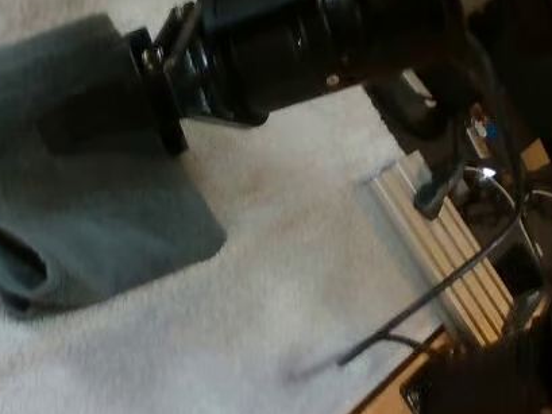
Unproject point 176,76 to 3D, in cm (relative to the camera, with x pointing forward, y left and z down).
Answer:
(37.1, 4.5, -5.9)

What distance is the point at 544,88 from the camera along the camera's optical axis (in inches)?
49.66

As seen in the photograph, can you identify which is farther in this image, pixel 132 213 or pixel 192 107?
pixel 132 213

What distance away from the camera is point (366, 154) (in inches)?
26.52

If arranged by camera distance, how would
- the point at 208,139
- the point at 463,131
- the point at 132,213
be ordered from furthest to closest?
1. the point at 463,131
2. the point at 208,139
3. the point at 132,213

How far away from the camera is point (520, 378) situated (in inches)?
19.32

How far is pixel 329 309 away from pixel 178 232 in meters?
0.13

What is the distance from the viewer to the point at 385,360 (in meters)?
0.58

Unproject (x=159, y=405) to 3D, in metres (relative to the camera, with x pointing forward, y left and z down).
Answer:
(0.441, 0.063, 0.108)

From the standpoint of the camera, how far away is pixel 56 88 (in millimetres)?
475

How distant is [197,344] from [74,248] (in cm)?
9.3

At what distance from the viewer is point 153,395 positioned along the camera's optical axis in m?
0.44

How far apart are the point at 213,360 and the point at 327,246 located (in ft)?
0.49

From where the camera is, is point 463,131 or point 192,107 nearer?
point 192,107

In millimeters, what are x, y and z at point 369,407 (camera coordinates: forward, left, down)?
(548, -62, 135)

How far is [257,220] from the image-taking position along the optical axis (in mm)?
557

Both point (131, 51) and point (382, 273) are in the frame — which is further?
point (382, 273)

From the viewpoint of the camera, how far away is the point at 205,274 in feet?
1.66

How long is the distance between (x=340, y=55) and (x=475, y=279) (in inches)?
13.21

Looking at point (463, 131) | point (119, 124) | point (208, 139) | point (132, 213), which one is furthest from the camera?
point (463, 131)

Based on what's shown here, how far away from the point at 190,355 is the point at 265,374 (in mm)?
55

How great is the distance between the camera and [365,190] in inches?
25.19

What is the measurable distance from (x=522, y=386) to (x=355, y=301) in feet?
0.45
